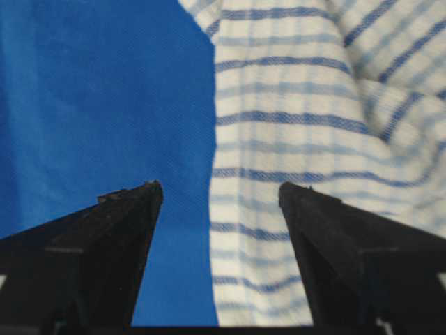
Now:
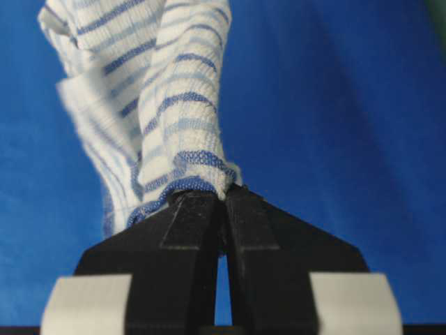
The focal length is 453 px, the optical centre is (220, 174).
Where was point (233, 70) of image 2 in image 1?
out of view
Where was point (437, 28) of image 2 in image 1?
out of view
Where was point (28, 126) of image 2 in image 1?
[96, 20]
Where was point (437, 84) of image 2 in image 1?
out of view
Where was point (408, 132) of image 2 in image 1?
out of view
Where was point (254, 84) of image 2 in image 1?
out of view
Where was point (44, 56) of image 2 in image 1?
out of view
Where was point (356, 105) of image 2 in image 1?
out of view
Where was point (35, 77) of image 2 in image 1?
out of view
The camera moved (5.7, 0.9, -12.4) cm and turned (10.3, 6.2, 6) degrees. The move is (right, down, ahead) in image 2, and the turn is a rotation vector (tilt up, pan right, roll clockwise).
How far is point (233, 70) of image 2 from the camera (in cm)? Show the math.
In image 1: out of view, so can't triangulate
Estimated depth ≈ 39.9 cm
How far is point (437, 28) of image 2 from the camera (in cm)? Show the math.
In image 1: out of view, so can't triangulate
Estimated depth ≈ 42.9 cm
